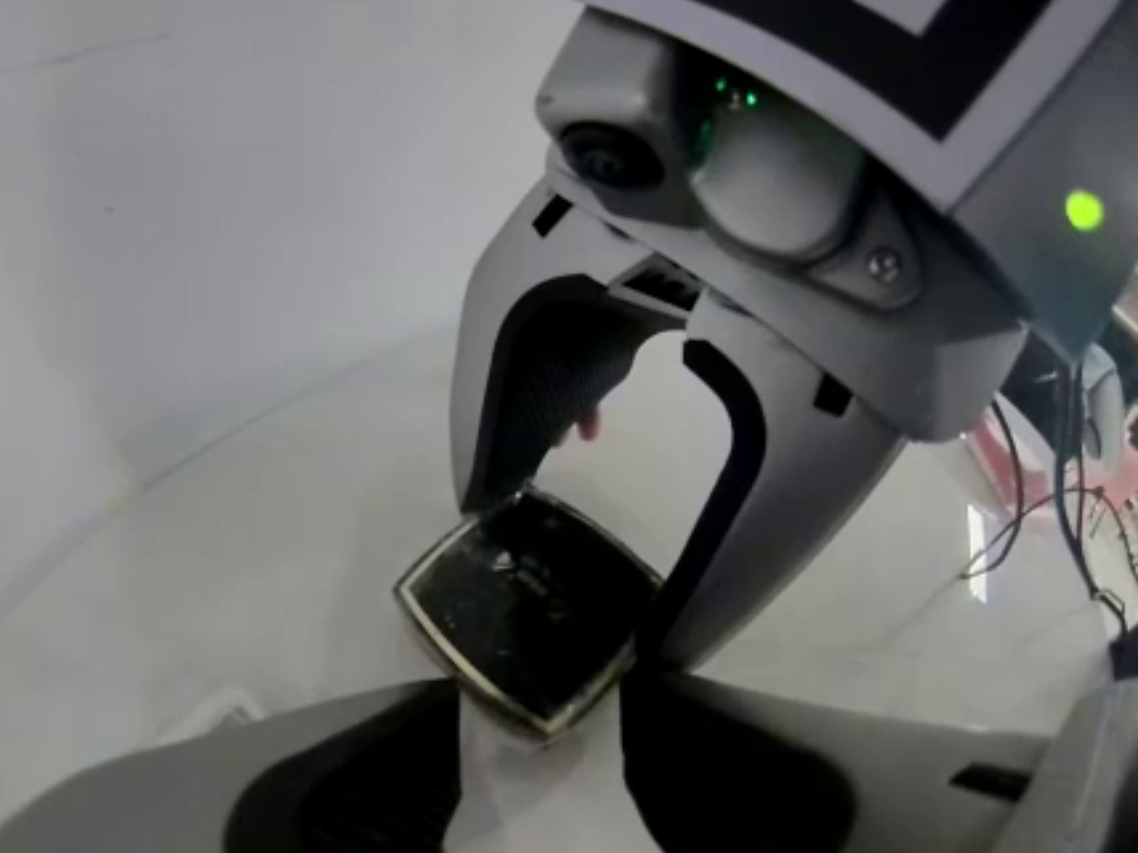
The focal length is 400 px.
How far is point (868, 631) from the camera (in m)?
0.13
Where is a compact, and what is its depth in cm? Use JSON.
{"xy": [527, 620], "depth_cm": 10.6}
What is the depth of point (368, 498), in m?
0.15
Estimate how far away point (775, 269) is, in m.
0.07
